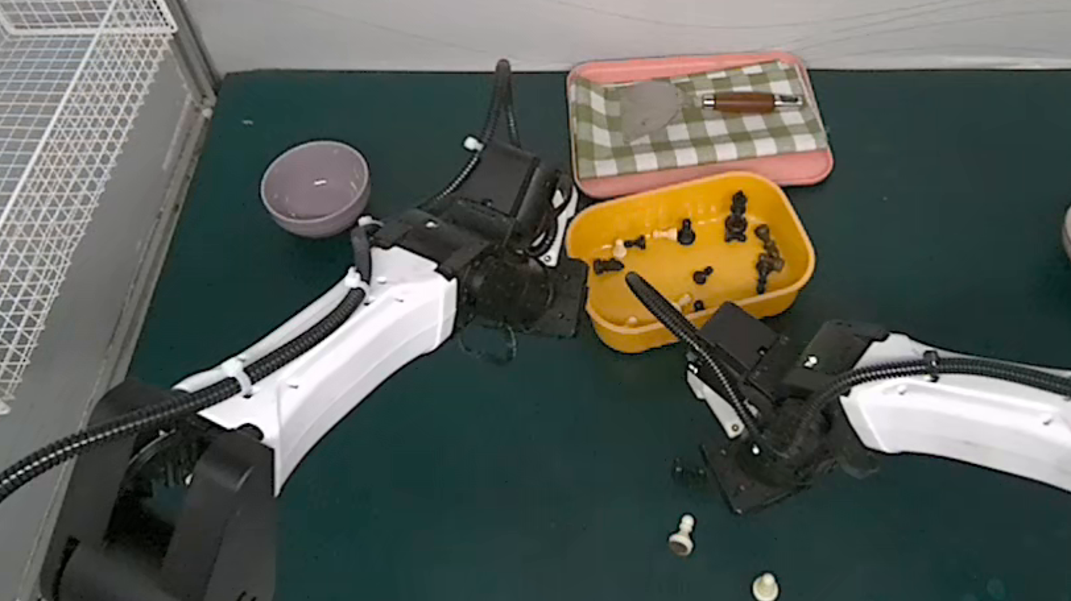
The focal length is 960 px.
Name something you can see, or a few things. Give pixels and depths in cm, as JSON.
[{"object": "dark chess piece tall", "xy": [769, 258], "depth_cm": 105.1}, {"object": "pink tray", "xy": [633, 125], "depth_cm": 117.6}, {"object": "purple bowl", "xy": [318, 187], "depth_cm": 107.8}, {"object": "green checkered cloth", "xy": [690, 137], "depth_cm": 117.0}, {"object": "spatula with wooden handle", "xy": [645, 106], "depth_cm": 119.2}]
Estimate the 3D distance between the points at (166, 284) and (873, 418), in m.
0.783
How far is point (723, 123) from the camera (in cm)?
118.3
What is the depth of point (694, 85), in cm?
121.9
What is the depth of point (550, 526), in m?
0.876
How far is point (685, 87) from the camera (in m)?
1.214
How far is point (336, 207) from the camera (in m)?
1.024
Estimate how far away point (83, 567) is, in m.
0.463
